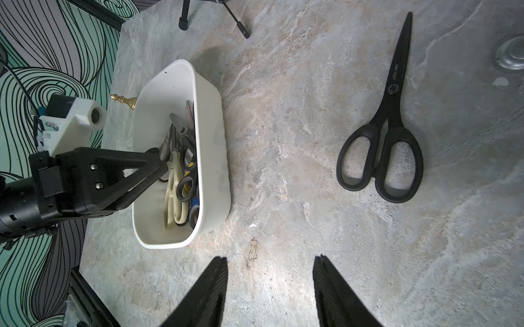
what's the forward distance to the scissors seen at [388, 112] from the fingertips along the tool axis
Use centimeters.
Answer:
That'd be 11.7 centimeters.
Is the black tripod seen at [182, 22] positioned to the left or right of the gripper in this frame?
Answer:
From what I can see, left.
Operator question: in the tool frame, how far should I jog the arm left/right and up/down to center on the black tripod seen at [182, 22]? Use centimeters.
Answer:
Move 16.9 centimeters left and 15.6 centimeters up.
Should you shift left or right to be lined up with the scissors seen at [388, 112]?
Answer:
Right, as far as I can tell.
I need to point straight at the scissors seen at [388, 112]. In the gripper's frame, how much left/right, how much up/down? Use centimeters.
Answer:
Move 11.6 centimeters right and 4.8 centimeters up.
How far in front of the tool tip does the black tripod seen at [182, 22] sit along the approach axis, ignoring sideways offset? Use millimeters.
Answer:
374 millimeters forward.
